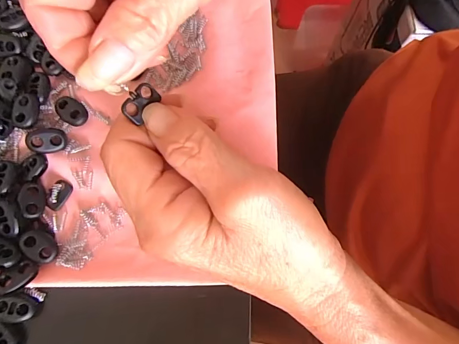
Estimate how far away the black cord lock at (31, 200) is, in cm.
19.2
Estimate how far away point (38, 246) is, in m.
0.180
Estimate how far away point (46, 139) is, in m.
0.196
